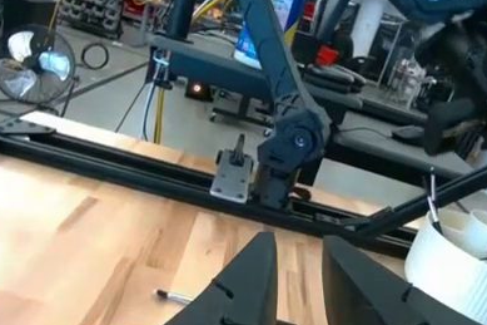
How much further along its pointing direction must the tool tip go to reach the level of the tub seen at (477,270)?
26.1 cm.
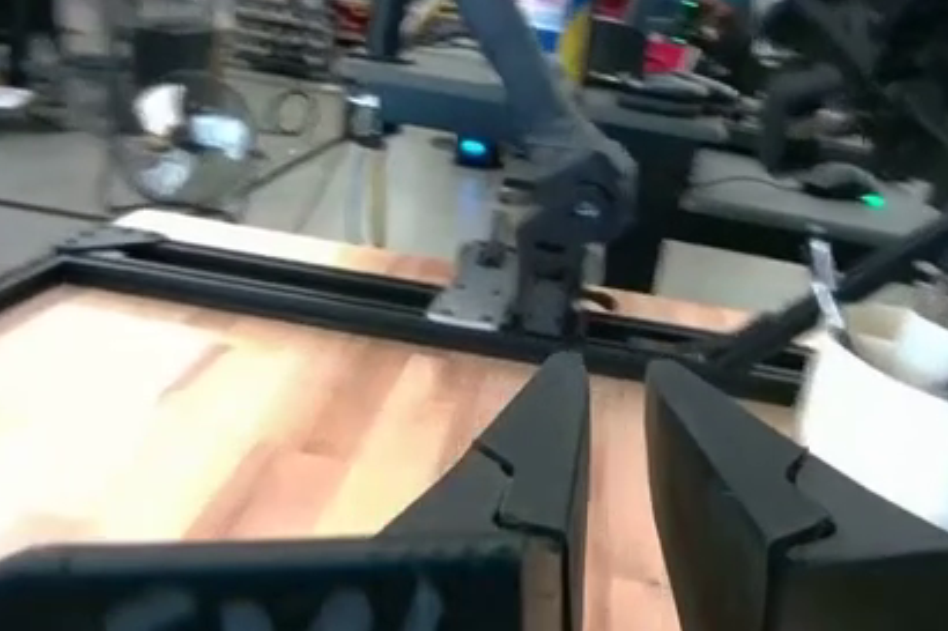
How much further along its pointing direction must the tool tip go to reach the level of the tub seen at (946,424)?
24.1 cm.
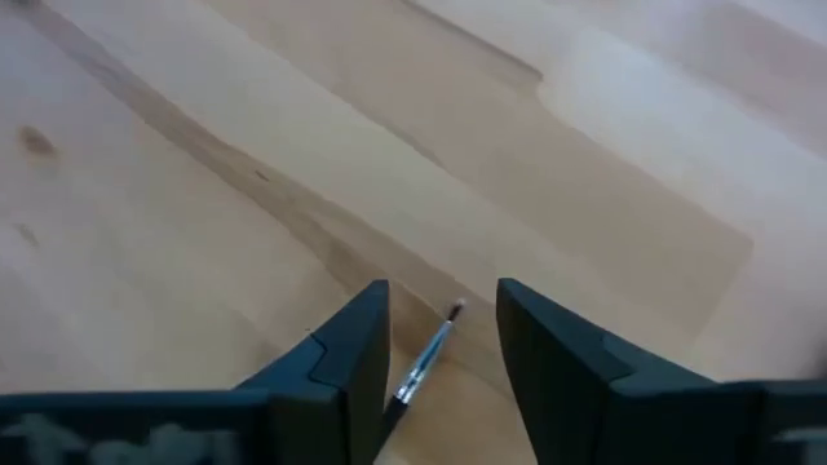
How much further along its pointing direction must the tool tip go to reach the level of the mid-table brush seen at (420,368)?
2.1 cm.
